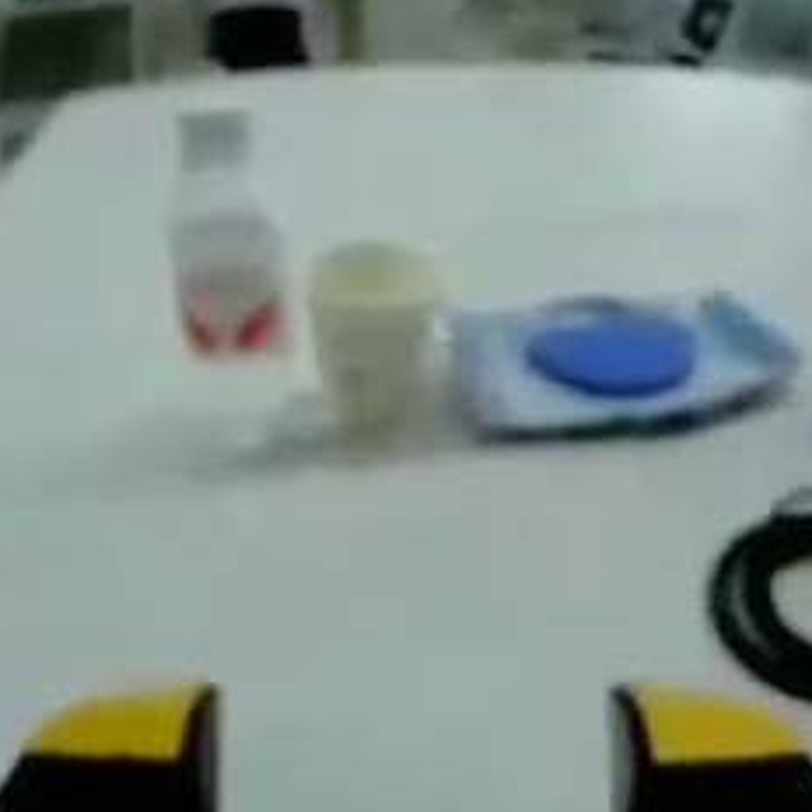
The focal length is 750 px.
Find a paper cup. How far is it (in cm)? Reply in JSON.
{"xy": [372, 295], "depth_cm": 36.0}
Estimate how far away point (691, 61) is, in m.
2.305
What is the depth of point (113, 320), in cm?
47.8
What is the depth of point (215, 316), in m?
0.328
